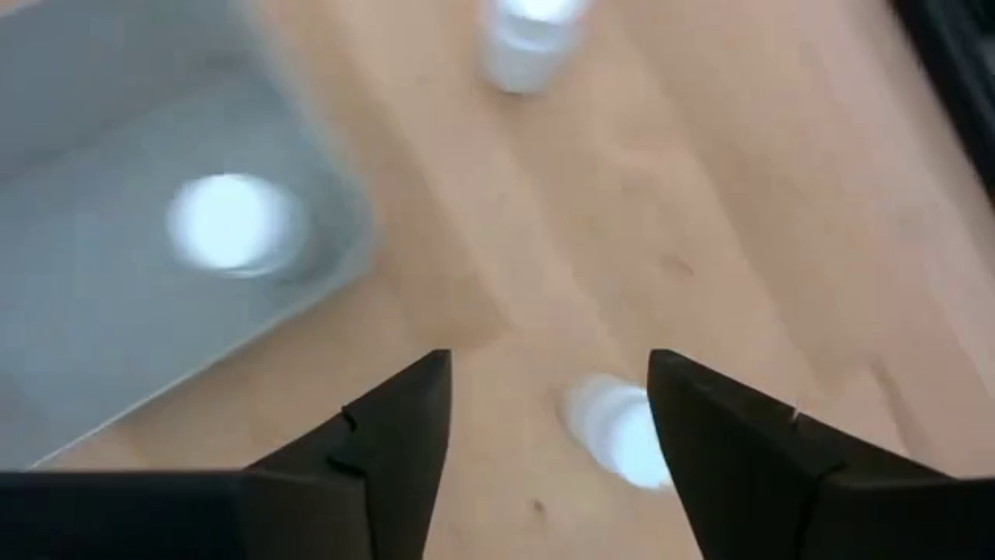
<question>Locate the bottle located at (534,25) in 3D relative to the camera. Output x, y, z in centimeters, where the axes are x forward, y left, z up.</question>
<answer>21.1, -1.5, 10.8</answer>
